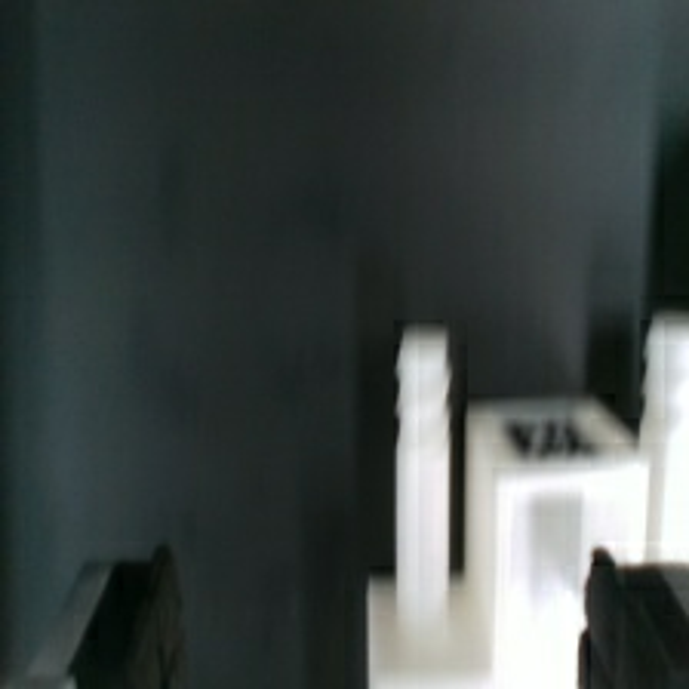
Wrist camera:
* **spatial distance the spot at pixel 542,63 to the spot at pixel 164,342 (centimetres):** 12.0
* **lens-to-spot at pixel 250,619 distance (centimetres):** 15.8
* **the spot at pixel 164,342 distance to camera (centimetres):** 14.6
